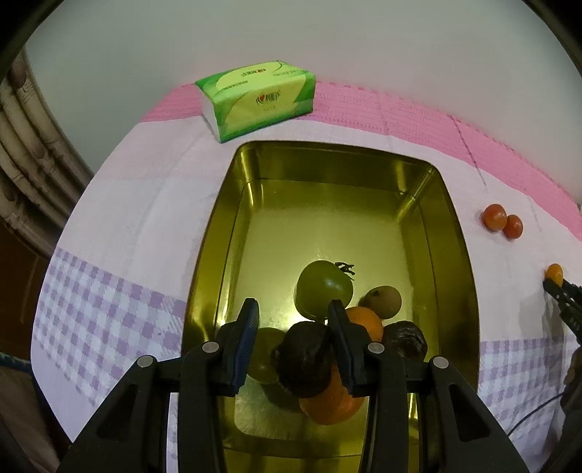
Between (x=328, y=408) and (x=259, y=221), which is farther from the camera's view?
(x=259, y=221)

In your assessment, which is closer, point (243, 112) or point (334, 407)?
point (334, 407)

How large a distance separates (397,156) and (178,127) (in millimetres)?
292

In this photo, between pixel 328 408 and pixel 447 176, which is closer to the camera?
pixel 328 408

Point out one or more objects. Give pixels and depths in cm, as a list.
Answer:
- wrinkled dark fruit (304,358): 9.3 cm
- orange (332,404): 9.7 cm
- shiny gold tin (219,255): 14.8 cm

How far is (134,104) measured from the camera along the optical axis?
1.266 feet

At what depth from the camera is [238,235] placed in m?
0.178

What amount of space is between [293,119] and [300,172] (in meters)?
0.123

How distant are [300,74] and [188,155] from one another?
0.169 metres

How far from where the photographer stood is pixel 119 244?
0.585 feet

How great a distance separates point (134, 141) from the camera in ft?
0.854

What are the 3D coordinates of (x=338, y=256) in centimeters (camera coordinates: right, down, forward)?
(3.6, 0.8, 17.3)

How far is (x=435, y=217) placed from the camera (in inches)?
6.48

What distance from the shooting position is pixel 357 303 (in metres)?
0.156

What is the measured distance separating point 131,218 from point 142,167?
83 millimetres

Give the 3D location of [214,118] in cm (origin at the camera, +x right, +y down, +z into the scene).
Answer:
(-9.0, -14.8, 21.9)

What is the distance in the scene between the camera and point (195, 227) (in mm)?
185

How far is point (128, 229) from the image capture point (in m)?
0.186
